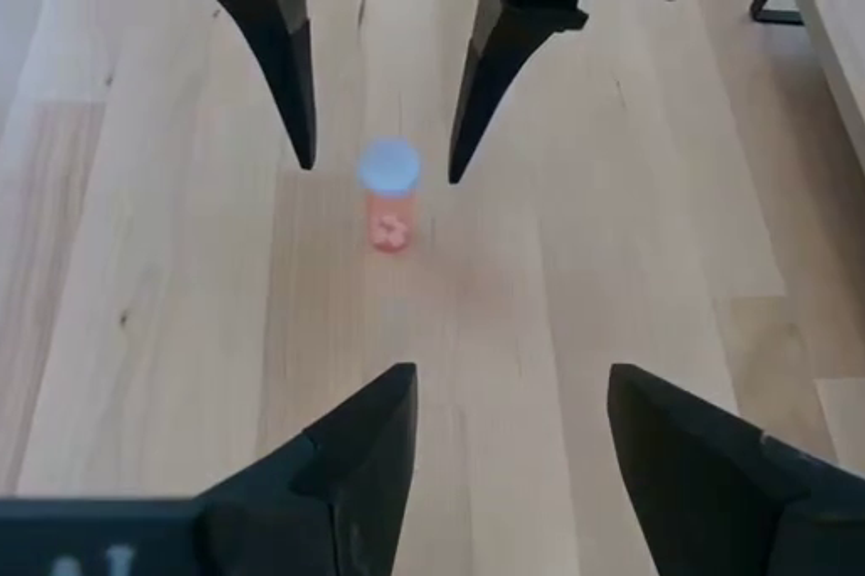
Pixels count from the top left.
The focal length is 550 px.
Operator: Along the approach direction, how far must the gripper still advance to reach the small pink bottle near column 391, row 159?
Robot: About 145 mm, forward only.
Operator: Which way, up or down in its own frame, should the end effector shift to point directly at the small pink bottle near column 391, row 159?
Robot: It's up.
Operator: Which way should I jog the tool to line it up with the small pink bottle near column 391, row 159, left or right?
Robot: Left, judging by the image.
